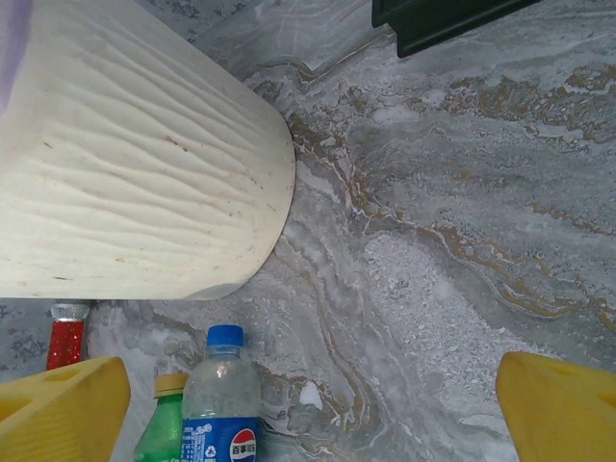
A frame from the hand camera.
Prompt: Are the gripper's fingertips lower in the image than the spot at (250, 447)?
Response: No.

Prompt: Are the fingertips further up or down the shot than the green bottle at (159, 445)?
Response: In the shot, the fingertips appear further up.

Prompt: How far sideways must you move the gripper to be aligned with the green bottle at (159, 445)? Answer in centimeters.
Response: Around 11.9 centimeters left.

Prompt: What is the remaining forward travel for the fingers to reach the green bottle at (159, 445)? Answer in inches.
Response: About 4.9 inches along the axis.

